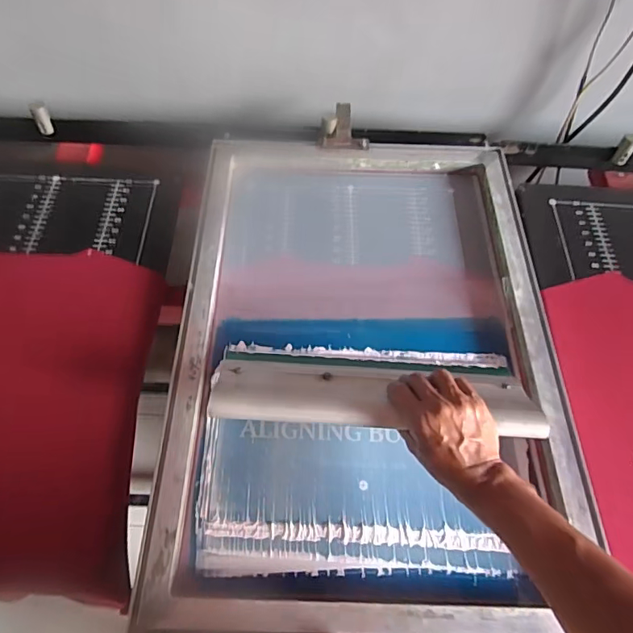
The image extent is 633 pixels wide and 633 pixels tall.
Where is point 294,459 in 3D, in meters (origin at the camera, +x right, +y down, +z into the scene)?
(-0.026, 0.163, 0.564)

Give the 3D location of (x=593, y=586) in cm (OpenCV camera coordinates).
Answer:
(21.6, 21.0, 39.7)

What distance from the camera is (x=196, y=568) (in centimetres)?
50.4

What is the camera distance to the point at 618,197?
2.579 feet

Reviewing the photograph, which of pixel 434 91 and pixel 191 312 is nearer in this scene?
pixel 191 312

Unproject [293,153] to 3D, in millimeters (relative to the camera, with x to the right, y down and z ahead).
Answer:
(-38, -261, 766)

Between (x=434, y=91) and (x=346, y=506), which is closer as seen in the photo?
(x=346, y=506)

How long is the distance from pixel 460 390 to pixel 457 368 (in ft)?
0.376

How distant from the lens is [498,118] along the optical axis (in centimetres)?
85.3

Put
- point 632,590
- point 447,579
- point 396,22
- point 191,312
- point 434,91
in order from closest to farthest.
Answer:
point 632,590
point 447,579
point 191,312
point 396,22
point 434,91

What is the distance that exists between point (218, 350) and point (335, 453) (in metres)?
0.195

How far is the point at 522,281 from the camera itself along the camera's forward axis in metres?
0.659

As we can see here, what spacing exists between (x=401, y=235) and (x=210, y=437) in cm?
39.6

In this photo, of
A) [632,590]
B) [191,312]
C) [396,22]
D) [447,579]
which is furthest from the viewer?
[396,22]

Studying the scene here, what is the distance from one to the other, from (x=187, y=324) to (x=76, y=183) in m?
0.342

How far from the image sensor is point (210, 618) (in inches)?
18.39

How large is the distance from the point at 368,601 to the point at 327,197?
53.4 cm

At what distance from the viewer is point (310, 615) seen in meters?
0.468

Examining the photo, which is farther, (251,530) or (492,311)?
(492,311)

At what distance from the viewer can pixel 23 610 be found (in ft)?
3.950

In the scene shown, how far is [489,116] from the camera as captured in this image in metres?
0.853

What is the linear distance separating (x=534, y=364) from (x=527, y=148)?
0.391 m

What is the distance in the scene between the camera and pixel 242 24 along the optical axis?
710 millimetres
